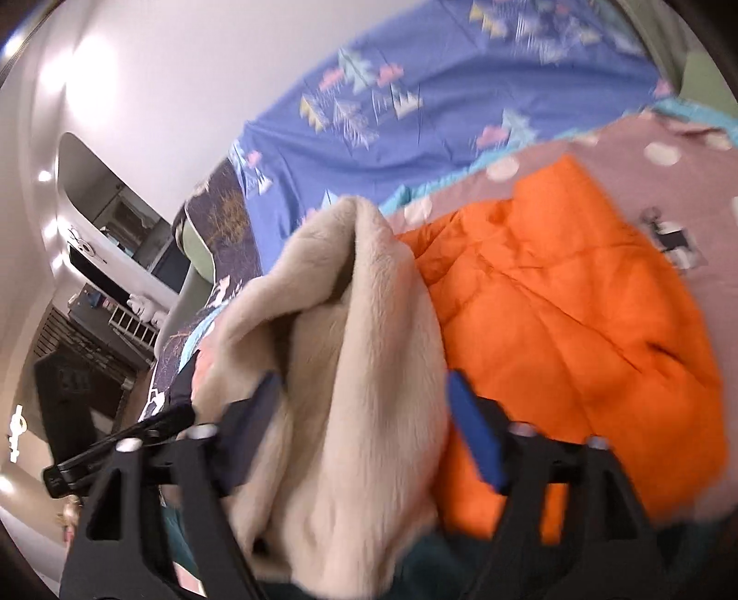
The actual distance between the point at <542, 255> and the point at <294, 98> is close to 92.9 centimeters.
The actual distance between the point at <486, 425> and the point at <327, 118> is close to 89.6 centimeters.
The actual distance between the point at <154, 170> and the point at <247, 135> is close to 87.6 centimeters.
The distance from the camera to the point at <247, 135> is 85.2 centimeters.
